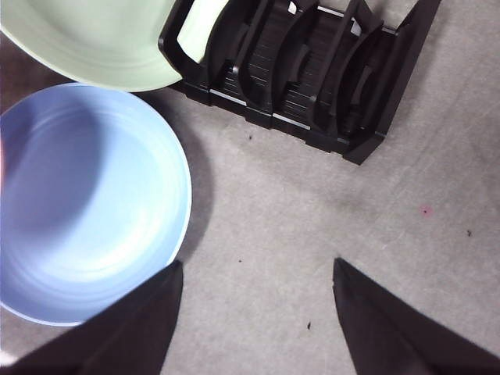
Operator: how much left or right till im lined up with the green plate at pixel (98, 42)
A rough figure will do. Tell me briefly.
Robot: Roughly 12cm left for the green plate at pixel (98, 42).
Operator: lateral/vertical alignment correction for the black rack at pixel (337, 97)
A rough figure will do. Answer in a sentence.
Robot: The move is 6cm right and 4cm up.
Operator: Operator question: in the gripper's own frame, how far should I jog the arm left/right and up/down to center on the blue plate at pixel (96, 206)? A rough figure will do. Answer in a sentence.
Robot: To center the blue plate at pixel (96, 206) on the tool axis, the gripper moves 14cm left and 5cm down.
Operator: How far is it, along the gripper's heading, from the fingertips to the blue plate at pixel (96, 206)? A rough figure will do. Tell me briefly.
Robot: About 18cm.
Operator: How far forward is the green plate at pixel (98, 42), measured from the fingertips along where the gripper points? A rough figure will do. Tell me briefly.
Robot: Around 19cm forward.
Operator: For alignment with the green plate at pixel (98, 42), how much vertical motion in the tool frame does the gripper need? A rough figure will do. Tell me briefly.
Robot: Should be 8cm up.
